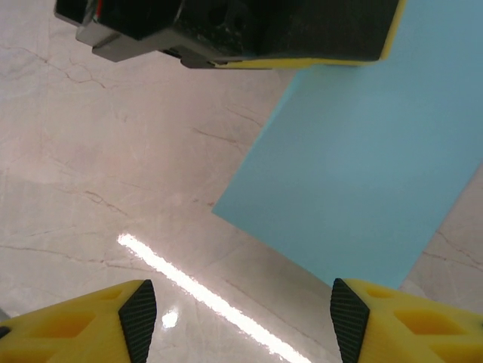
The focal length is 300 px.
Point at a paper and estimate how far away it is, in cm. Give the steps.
Location: (364, 158)
Edge pixels: (297, 76), (467, 182)
Size in the image = √((467 − 297)² + (182 − 76)²) = 200 px
Real size ≈ 9.6 cm
Distance = focal length × real size ÷ size in the image = 300 × 9.6 ÷ 200 = 14.4 cm
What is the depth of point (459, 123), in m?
0.138
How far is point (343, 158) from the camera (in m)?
0.149
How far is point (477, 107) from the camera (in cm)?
13.7
